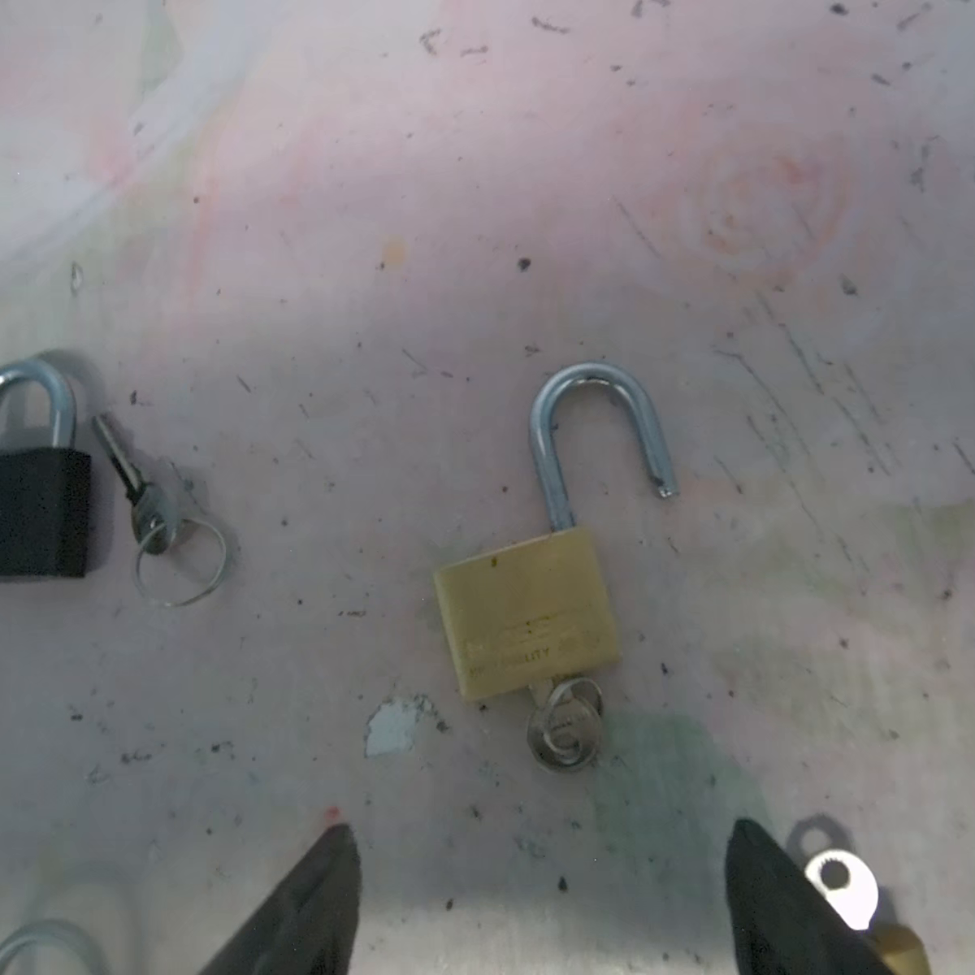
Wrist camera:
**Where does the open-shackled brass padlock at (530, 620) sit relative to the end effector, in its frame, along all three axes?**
0 millimeters left, 21 millimeters up and 33 millimeters forward from the fingertips.

